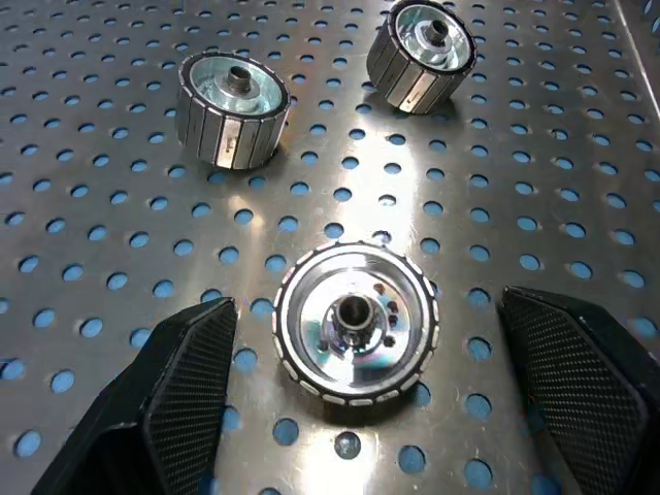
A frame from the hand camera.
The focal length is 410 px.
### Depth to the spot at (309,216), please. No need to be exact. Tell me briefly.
Looking through the camera, the spot at (309,216) is about 5 in away.

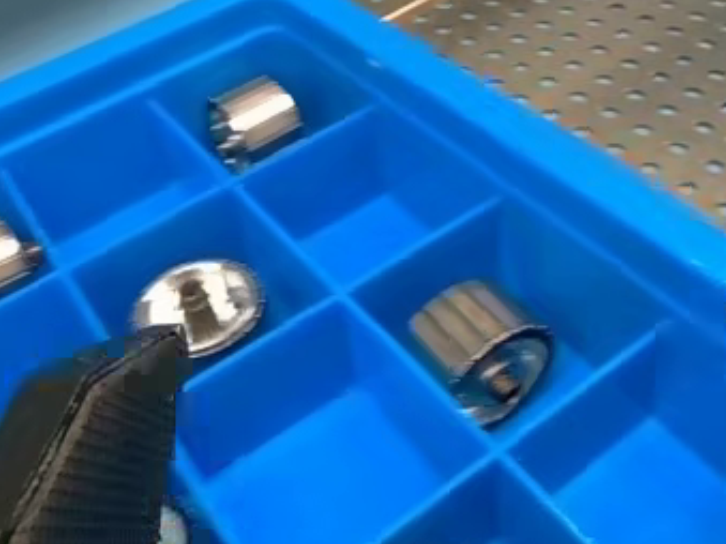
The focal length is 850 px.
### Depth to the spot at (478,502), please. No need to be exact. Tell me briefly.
Looking through the camera, the spot at (478,502) is about 7 in away.

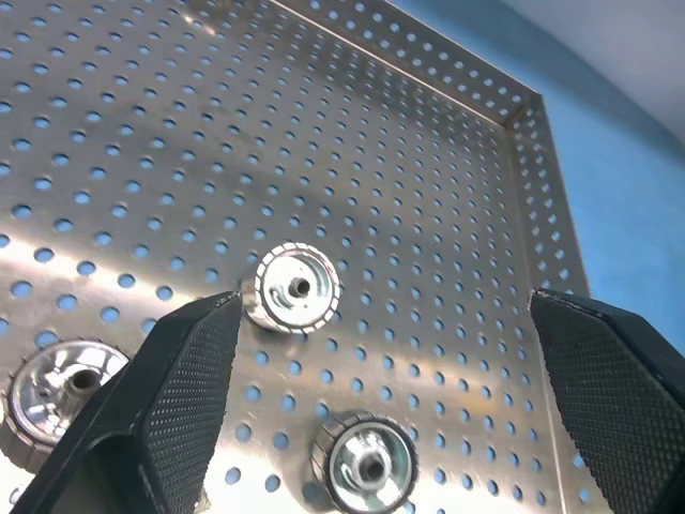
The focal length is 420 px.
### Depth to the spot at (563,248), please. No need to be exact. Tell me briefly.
Looking through the camera, the spot at (563,248) is about 12 in away.

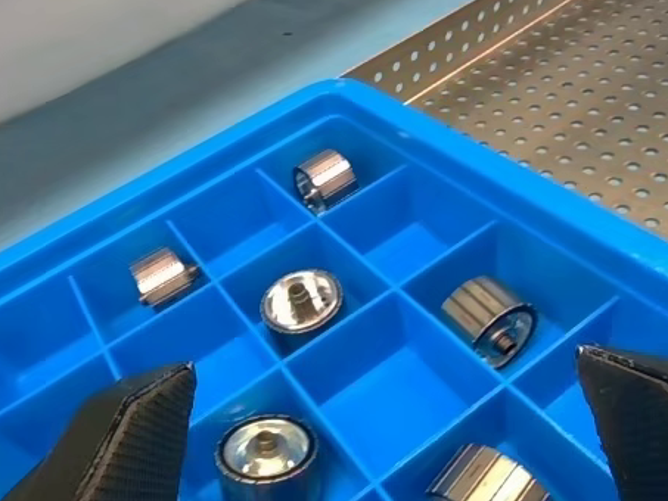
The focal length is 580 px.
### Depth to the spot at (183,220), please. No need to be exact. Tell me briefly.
Looking through the camera, the spot at (183,220) is about 11 in away.

